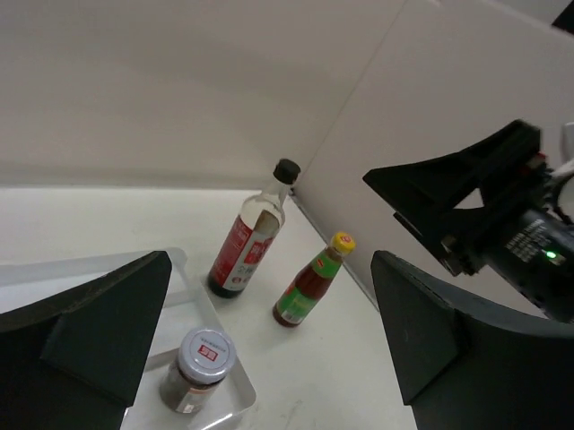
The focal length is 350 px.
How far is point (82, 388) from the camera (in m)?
0.087
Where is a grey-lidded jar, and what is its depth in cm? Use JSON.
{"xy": [204, 362], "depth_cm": 36.5}
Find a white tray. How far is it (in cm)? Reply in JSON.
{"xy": [27, 284], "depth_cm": 43.6}
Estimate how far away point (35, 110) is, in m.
0.508
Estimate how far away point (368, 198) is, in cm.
79.2
